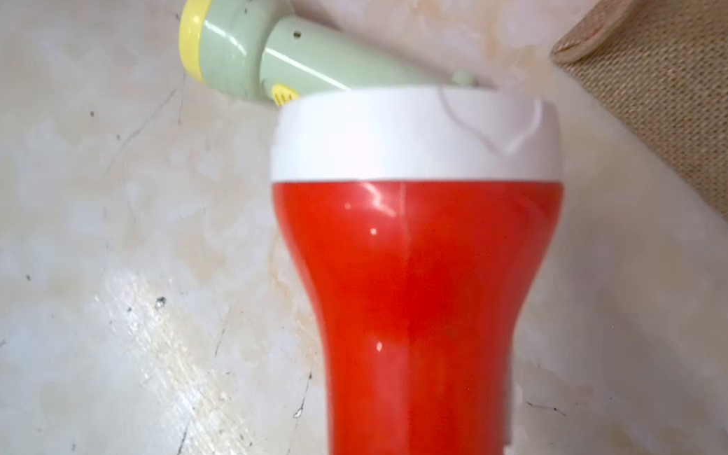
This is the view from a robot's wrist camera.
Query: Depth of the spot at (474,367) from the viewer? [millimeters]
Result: 69 mm.
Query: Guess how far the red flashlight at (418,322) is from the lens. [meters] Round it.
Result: 0.07 m.
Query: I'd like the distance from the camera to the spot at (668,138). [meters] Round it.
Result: 0.19 m.
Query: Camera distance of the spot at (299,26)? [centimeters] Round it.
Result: 19 cm.
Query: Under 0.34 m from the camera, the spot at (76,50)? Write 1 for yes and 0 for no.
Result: 1
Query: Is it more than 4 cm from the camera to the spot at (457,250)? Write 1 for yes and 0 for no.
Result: 1
